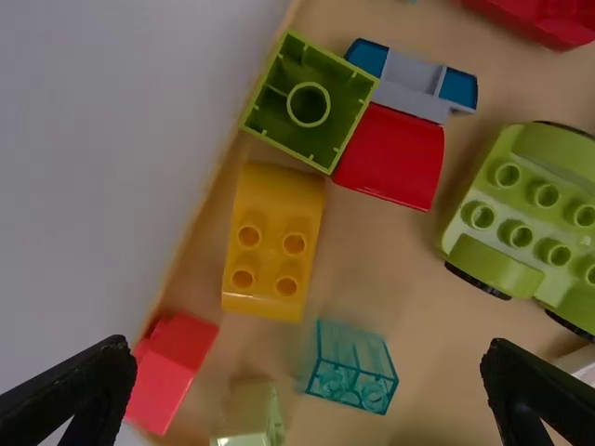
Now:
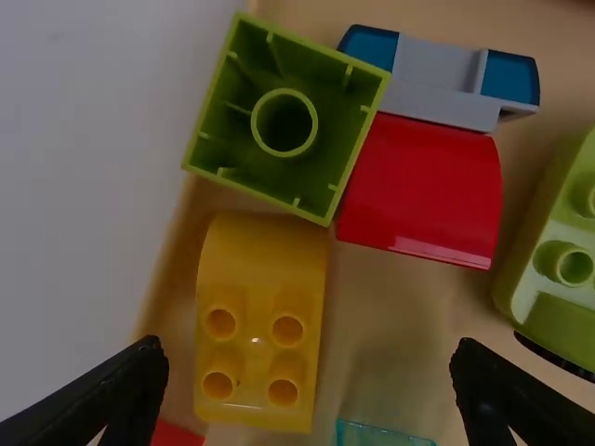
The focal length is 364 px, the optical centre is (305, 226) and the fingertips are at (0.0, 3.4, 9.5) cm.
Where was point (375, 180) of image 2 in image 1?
[363, 148]
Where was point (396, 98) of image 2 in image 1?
[382, 94]
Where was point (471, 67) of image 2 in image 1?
[434, 77]
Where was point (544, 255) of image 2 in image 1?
[466, 209]
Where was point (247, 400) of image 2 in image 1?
[260, 294]
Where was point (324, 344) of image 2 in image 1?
[314, 264]
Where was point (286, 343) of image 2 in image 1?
[292, 253]
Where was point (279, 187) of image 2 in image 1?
[299, 146]
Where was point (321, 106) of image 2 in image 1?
[332, 95]
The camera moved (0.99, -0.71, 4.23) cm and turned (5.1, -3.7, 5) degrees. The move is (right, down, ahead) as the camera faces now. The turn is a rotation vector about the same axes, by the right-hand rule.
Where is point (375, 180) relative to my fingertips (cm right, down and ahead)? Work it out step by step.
In image 1: (363, 148)
Lens distortion: small
Corrected for the turn = (363, 148) rotated by (-5.1, 3.7, -5) degrees = (381, 175)
Shift in x = 381 − 375 = 6 px, too small to triangulate
Depth ≈ 7.5 cm
Right of the camera = (x − centre x) × depth / focal length = (375 − 305) × 7.5 / 364 = 1.4 cm
Down from the camera = (y − centre y) × depth / focal length = (180 − 226) × 7.5 / 364 = -0.9 cm
Offset = (right, down, depth) − fingertips = (1.4, -0.9, 7.5) − (0.0, 3.4, 9.5) = (1.4, -4.3, -2.0) cm
Between the fingers? no
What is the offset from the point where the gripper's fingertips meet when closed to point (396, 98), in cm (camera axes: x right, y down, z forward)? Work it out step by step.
In image 1: (382, 94)
Lens distortion: small
Corrected for the turn = (382, 94) rotated by (-5.1, 3.7, -5) degrees = (394, 121)
Shift in y = 121 − 98 = 23 px
Pixels from centre = 121 − 226 = -105 px
Depth = (focal length × move down − pixels from centre × move ahead) / shift = (364 × (-0.71) − (-105) × 4.23) / 23 = (-258.44 − (-444.15)) / 23 = 185.71 / 23 = 8.1 cm
Right of the camera = (x − centre x) × depth / focal length = (396 − 305) × 8.1 / 364 = 2.0 cm
Down from the camera = (y − centre y) × depth / focal length = (98 − 226) × 8.1 / 364 = -2.8 cm
Offset = (right, down, depth) − fingertips = (2.0, -2.8, 8.1) − (0.0, 3.4, 9.5) = (2.0, -6.2, -1.4) cm
Between the fingers? no
